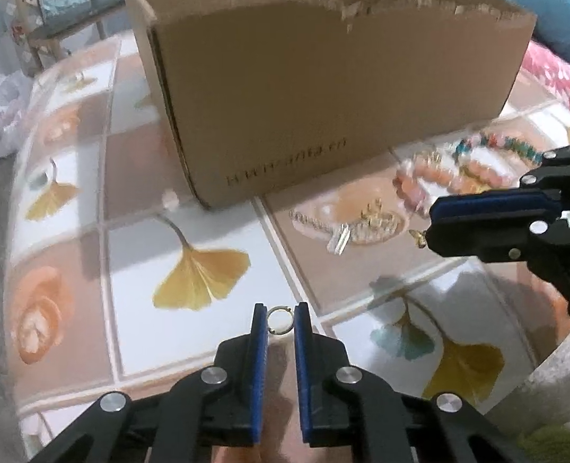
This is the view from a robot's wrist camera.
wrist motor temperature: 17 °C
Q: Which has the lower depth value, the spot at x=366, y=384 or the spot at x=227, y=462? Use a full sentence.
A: Checking the spot at x=366, y=384 against the spot at x=227, y=462, the one with less depth is the spot at x=366, y=384.
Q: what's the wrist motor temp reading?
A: The wrist motor is reading 17 °C.
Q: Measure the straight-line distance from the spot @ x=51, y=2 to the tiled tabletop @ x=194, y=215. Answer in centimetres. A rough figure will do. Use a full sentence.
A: A string stretched from the spot @ x=51, y=2 to the tiled tabletop @ x=194, y=215 would measure 189 cm.
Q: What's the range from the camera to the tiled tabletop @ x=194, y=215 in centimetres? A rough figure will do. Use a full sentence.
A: In this image, the depth of the tiled tabletop @ x=194, y=215 is roughly 19 cm.
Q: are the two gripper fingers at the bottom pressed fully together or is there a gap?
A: There's a narrow gap between them.
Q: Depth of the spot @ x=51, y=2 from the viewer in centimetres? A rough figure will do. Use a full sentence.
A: In this image, the depth of the spot @ x=51, y=2 is roughly 106 cm.
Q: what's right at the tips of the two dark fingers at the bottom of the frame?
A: A small ring-shaped piece is at the fingertips, just above the tabletop.
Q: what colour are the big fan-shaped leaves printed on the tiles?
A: mustard yellow
